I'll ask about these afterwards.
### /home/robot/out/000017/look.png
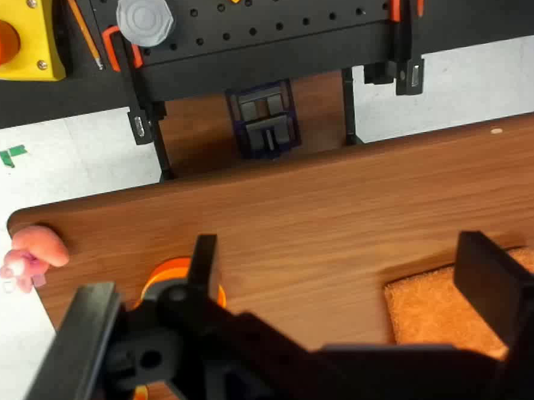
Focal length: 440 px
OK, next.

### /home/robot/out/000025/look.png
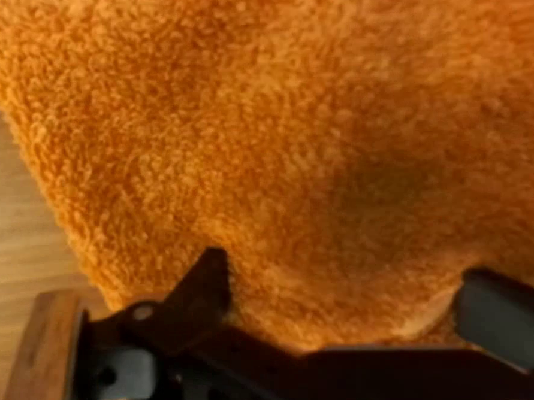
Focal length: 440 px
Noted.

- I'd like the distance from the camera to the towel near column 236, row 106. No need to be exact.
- Roughly 14 centimeters.
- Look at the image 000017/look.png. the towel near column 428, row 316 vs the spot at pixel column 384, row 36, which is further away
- The towel near column 428, row 316.
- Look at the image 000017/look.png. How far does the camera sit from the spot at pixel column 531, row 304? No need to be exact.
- Roughly 11 centimeters.
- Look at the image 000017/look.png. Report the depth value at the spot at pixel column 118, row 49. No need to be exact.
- Roughly 40 centimeters.
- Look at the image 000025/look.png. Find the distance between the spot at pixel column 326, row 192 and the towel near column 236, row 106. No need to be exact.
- Roughly 4 centimeters.
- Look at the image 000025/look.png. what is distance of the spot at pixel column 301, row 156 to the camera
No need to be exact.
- Roughly 14 centimeters.
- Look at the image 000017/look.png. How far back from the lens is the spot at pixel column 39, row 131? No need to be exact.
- Roughly 120 centimeters.
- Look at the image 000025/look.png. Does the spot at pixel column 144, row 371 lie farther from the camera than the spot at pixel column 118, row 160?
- No.
